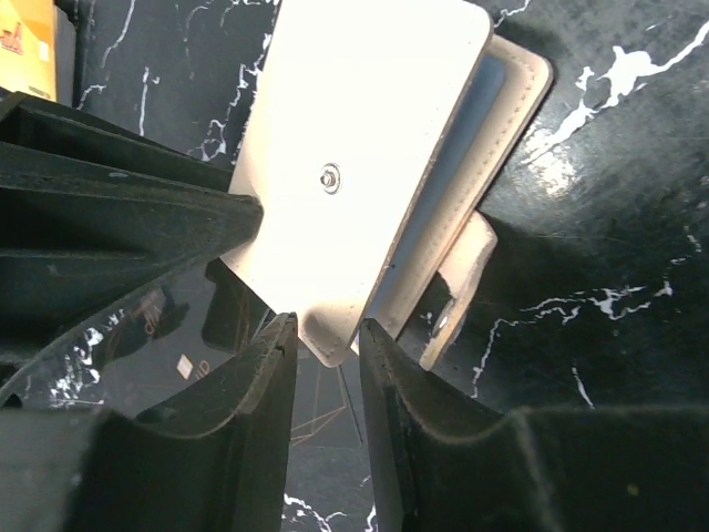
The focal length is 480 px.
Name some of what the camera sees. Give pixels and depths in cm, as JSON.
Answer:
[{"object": "snap stud", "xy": [329, 175], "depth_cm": 13.5}]

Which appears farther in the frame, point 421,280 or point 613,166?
point 421,280

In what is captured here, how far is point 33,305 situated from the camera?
0.467 feet

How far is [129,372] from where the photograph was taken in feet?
0.90

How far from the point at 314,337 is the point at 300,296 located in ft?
0.04

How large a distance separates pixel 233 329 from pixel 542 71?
0.16 meters

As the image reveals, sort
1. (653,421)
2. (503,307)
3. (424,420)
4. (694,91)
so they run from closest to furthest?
1. (653,421)
2. (424,420)
3. (694,91)
4. (503,307)

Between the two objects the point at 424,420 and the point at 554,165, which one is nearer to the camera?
the point at 424,420

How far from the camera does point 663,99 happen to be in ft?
0.35

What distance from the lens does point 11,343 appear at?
5.58 inches

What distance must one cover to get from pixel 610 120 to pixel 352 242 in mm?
69

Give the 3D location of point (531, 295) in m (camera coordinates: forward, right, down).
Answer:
(0.133, 0.048, 0.008)

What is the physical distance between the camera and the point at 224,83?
18.1 centimetres

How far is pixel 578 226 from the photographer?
122mm

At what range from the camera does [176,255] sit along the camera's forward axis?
0.15 m

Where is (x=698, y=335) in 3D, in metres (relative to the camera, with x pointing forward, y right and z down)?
(0.113, 0.079, 0.016)

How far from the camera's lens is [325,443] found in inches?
7.55

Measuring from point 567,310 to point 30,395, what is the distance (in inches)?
16.98
